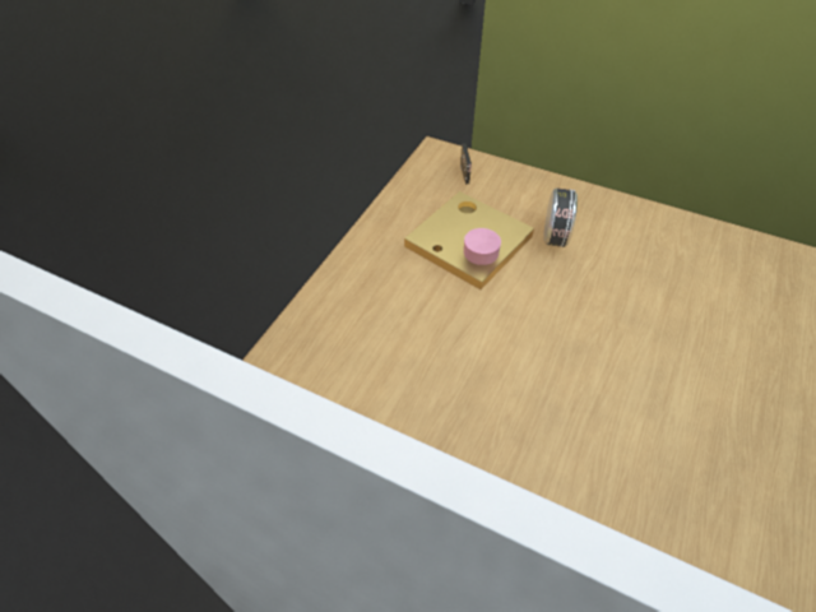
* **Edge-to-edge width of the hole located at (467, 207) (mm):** 30
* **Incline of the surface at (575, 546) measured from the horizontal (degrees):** 0
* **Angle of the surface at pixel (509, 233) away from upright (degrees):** 90
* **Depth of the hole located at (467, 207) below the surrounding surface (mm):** 11
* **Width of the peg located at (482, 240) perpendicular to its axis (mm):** 53
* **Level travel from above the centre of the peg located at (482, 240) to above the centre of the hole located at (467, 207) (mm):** 101
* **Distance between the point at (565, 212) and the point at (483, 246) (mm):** 125
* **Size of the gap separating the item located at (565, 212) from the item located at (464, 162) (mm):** 145
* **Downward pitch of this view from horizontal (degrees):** 50
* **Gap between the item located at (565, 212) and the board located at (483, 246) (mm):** 16
